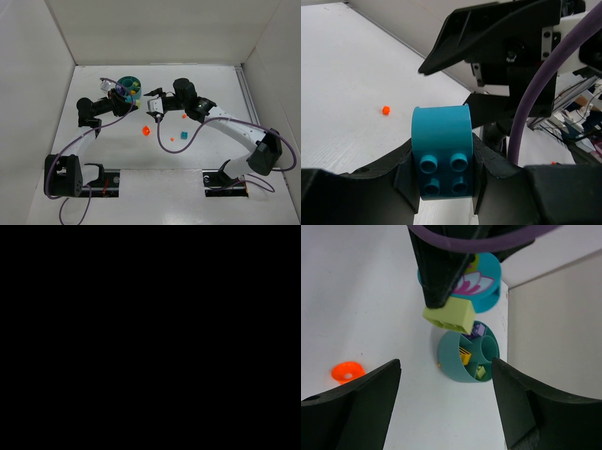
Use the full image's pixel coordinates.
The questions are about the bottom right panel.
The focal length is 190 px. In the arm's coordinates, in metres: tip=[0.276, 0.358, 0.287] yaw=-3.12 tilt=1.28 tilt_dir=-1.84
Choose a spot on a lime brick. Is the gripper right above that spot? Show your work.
Lime brick: pixel (449, 316)
Spot straight below the gripper: (350, 380)
Gap right in the picture ≈ -0.019 m, after correcting for the viewing angle (in raw pixels, the point is right of the landing spot)
Gap up in the picture ≈ 0.025 m
Picture right, in the arm's axes = (cos(yaw), sin(yaw)) = (cos(-3.12), sin(-3.12)) = (-1.000, -0.022)
Picture up, in the arm's axes = (-sin(yaw), cos(yaw)) = (0.022, -1.000)
Move = gap right × picture right + gap up × picture up = -0.019 × (-1.000, -0.022) + 0.025 × (0.022, -1.000) = (0.020, -0.025) m
Goal = tip + move = (0.276, 0.358) + (0.020, -0.025) = (0.296, 0.333) m
Distance to move = √(0.020² + (-0.025)²) = 0.032 m
Lined up (within 0.02 m)? 0.032 ≥ 0.02, so no
